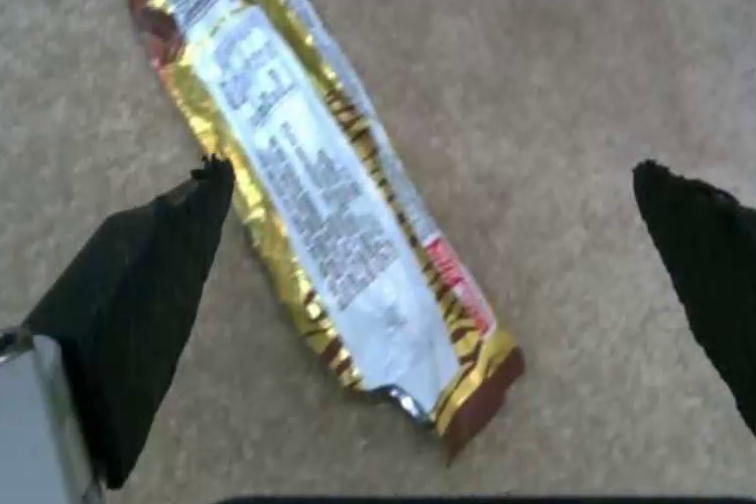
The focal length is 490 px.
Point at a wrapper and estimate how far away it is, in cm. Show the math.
Pixel: (315, 167)
Endpoints: (239, 213), (384, 129)
Span in the image = sqrt((384 - 239)**2 + (213 - 129)**2) = 168 px
Physical span ~ 6.3 cm
Distance = focal length * physical span / span in the image = 490 * 6.3 / 168 = 18.4 cm
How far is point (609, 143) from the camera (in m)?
0.256
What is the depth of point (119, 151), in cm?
17.7
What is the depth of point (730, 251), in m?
0.090
